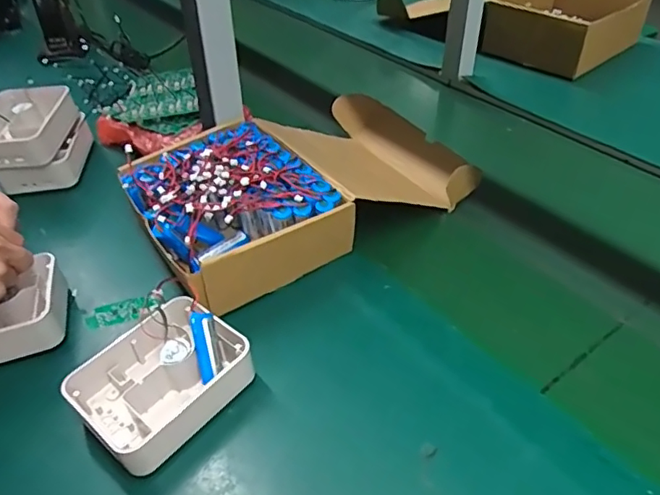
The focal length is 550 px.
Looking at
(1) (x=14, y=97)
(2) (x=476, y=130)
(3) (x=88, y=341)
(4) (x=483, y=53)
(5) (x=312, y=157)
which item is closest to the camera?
(3) (x=88, y=341)

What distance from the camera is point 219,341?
1.531ft

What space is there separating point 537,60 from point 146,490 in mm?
879

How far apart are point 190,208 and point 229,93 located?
0.181 metres

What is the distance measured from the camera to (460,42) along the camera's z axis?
2.836 feet

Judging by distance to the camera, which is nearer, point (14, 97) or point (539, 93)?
point (14, 97)

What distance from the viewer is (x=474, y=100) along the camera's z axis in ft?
2.892

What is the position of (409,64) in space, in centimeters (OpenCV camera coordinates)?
(14.0, -32.0, 96.3)

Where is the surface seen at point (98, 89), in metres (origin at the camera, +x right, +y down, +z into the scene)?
(-0.381, -0.260, 0.906)

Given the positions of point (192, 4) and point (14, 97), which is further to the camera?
point (14, 97)

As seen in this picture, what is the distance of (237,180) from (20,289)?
228mm

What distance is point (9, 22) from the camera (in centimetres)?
114.0

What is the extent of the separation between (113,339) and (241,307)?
4.73 inches

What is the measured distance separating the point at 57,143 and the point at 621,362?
0.667 meters

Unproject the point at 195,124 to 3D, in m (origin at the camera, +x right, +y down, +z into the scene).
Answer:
(-0.174, -0.158, 0.709)

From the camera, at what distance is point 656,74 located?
0.963 m

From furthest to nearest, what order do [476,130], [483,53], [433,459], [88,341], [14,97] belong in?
[483,53] → [476,130] → [14,97] → [88,341] → [433,459]

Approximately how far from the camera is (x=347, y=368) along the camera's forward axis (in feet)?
1.577

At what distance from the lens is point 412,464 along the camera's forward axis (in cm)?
41.6

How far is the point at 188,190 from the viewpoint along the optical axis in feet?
1.840

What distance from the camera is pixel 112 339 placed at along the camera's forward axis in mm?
469

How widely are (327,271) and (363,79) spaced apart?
32.17 inches

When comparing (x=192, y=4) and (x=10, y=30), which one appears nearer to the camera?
(x=192, y=4)
